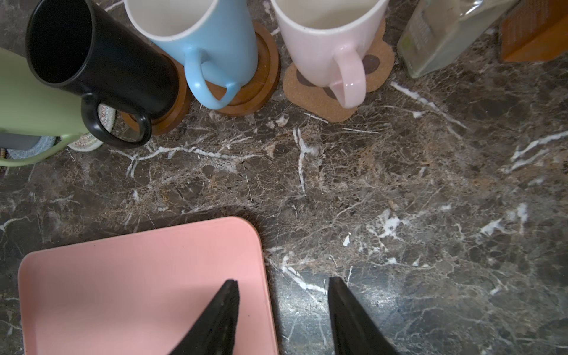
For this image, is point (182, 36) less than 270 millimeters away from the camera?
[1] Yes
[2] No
1
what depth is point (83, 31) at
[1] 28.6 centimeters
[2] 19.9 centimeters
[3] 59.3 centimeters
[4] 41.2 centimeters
2
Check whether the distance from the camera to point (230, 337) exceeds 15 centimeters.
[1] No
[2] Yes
1
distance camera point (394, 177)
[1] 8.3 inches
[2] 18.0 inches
1
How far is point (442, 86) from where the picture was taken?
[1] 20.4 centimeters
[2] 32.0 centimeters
1
